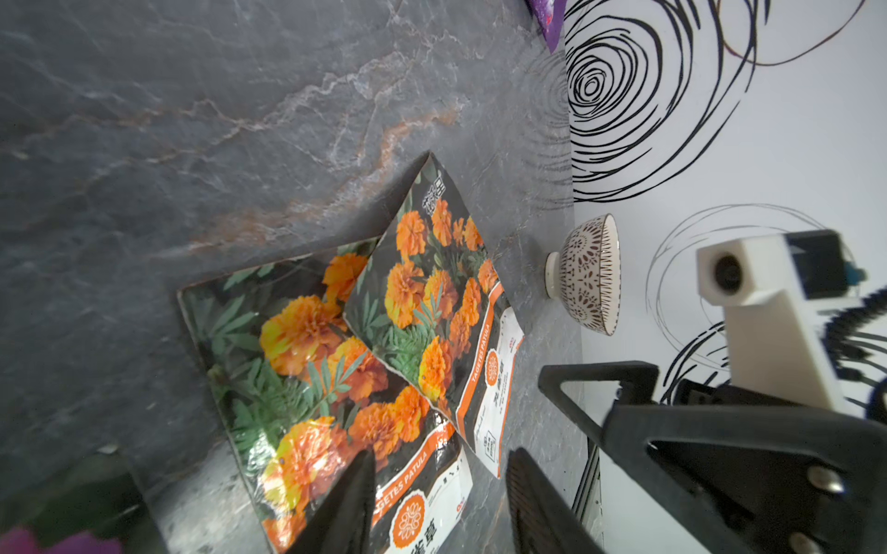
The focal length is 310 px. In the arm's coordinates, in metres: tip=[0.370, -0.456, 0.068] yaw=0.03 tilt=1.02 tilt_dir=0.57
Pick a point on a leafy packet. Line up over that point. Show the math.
Leafy packet: pixel (312, 402)
Going straight down, the gripper lands at: (334, 411)
Offset right in the picture ≈ -0.008 m
Offset up in the picture ≈ 0.005 m
Picture right, in the arm's axes = (cos(yaw), sin(yaw)) = (cos(0.03), sin(0.03)) = (1.000, 0.030)
Picture up, in the arm's axes = (-sin(yaw), cos(yaw)) = (-0.030, 1.000)
Move = offset right × picture right + offset up × picture up = -0.008 × (1.000, 0.030) + 0.005 × (-0.030, 1.000) = (-0.008, 0.005) m
New position = tip + move = (0.370, -0.456) + (-0.008, 0.005) = (0.362, -0.451) m
Distance to move = √((-0.008)² + 0.005²) = 0.009 m
Lined up already (within 0.02 m)? 0.009 < 0.02, so yes
